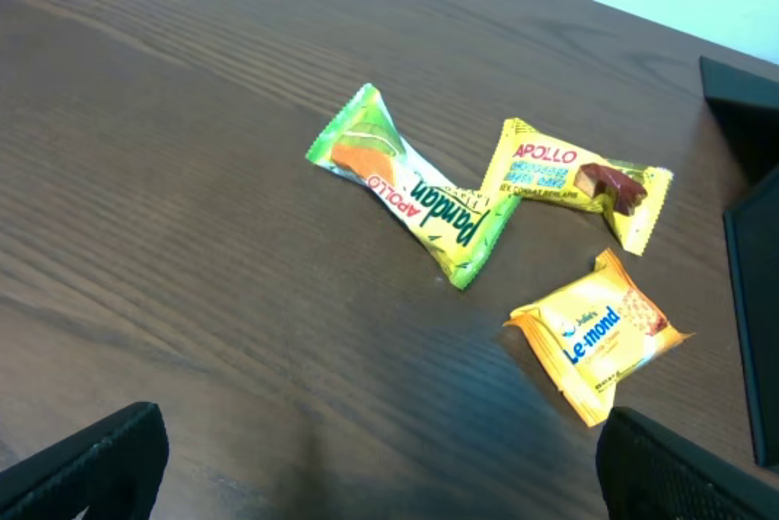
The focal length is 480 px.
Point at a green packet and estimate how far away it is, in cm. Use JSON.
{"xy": [455, 217], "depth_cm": 24.0}
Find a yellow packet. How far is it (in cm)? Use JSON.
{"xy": [597, 328], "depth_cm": 21.9}
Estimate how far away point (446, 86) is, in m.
0.362
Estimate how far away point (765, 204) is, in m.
0.290
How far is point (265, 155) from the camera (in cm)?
28.8
